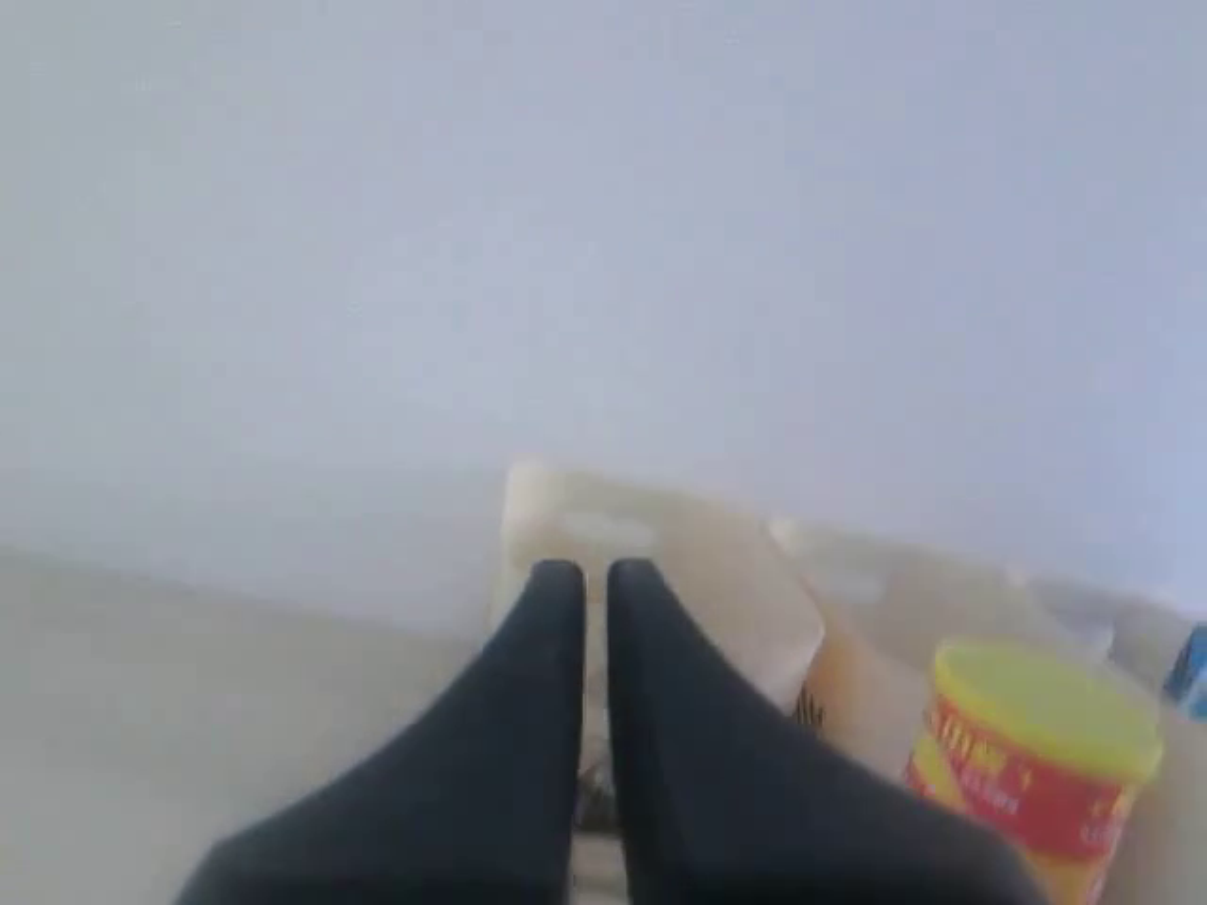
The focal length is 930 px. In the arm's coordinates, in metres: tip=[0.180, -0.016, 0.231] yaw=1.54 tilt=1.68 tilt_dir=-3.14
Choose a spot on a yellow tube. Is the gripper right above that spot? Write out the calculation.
Yellow tube: pixel (1028, 755)
Where the gripper would land: below the image
Gap right in the image ≈ 0.150 m
Gap up in the image ≈ 0.140 m
Image right, in the arm's axes = (cos(yaw), sin(yaw)) = (cos(1.54), sin(1.54)) = (0.031, 1.000)
Image up, in the arm's axes = (-sin(yaw), cos(yaw)) = (-1.000, 0.031)
Move = gap right × image right + gap up × image up = 0.150 × (0.031, 1.000) + 0.140 × (-1.000, 0.031) = (-0.135, 0.154) m
Target = tip + move = (0.180, -0.016) + (-0.135, 0.154) = (0.045, 0.138) m
Length of the move = √((-0.135)² + 0.154²) = 0.205 m
Lined up (within 0.02 m)? 0.205 ≥ 0.02, so no
